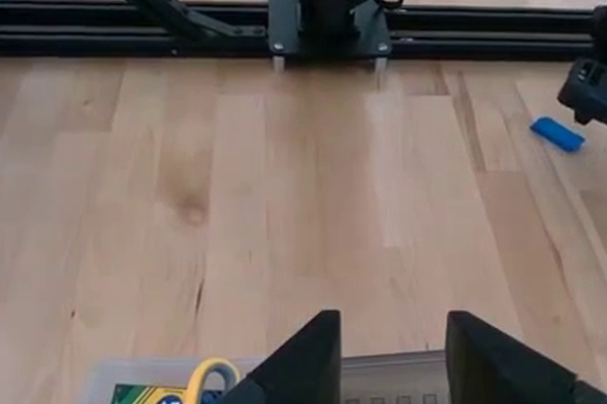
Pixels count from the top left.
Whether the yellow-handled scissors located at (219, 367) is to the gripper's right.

no

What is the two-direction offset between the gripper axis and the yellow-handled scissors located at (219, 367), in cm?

8.8 to the left / 12.5 down

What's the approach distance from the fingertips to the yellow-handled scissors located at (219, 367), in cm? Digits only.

18.4

